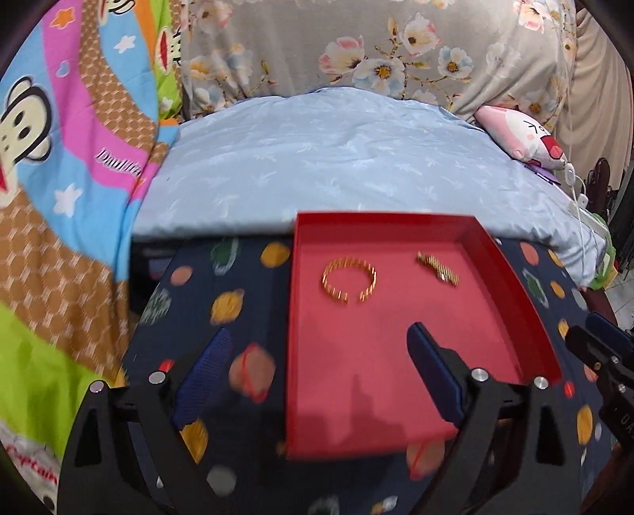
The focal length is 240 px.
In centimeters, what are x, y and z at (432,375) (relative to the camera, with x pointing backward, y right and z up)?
(-8.0, 4.6, -4.6)

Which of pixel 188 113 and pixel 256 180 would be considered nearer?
pixel 256 180

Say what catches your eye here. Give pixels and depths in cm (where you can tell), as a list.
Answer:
- pale blue patterned quilt (337, 159): 41.8 cm
- shallow red rectangular tray (511, 285): 20.7 cm
- open gold cuff bangle (349, 279)
- gold link-band wristwatch (438, 268)

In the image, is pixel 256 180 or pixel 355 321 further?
pixel 256 180

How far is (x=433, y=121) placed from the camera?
2.452 ft

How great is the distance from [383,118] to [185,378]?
2.768 feet

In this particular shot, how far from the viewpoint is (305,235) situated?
29.2cm

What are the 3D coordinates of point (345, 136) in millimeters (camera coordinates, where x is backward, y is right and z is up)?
(-521, 68, 284)

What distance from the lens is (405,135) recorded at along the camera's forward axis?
583 mm

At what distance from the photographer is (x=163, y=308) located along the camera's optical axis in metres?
0.236

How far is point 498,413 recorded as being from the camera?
4.6 centimetres

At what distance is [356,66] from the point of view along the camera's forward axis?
2.415 ft

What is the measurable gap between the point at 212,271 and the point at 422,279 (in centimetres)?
25.0

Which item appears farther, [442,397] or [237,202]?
[237,202]

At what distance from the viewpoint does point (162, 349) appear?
0.653 ft

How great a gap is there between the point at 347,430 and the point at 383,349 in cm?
8.2

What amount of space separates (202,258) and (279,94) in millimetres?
876

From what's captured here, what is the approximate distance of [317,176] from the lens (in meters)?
0.367
